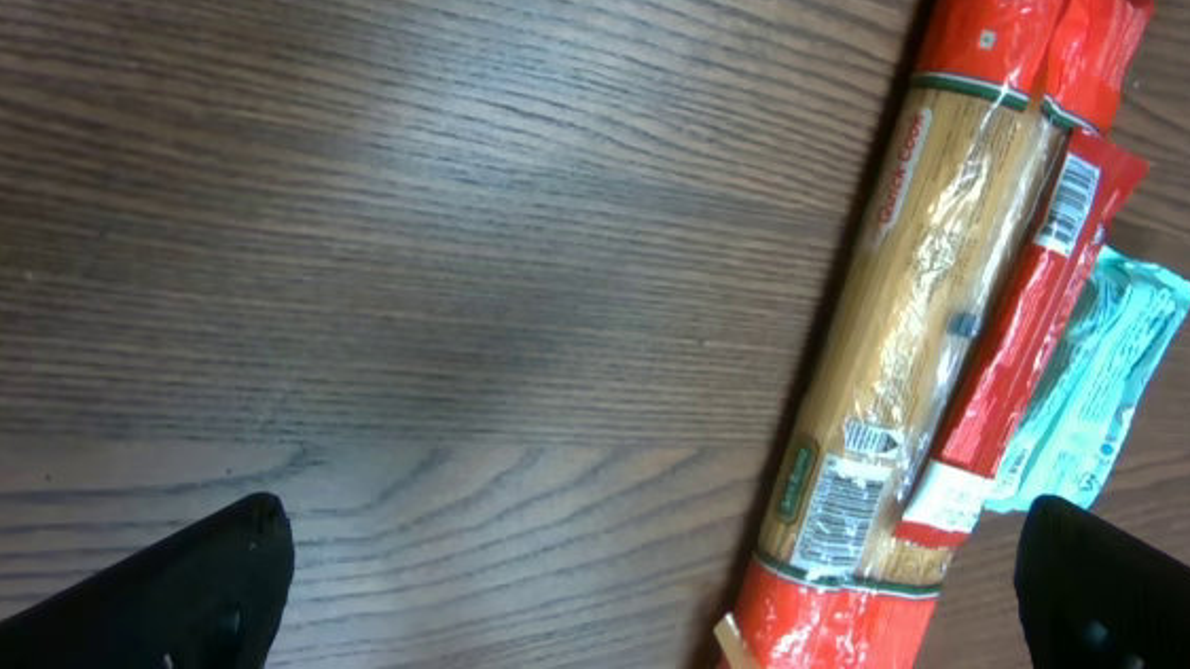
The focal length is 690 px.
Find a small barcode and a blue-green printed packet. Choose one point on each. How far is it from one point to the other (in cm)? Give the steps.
Small barcode: pixel (1072, 200), depth ≈ 23.5 cm
Blue-green printed packet: pixel (1138, 297), depth ≈ 27.6 cm
Gap across the image ≈ 6.3 cm
Depth gap = 27.6 − 23.5 = 4.1 cm
Distance = √(gap across the image² + depth gap²) = √(6.3² + 4.1²) = 7.5 cm
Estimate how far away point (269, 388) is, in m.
0.195
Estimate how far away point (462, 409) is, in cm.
21.7
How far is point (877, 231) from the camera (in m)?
0.239
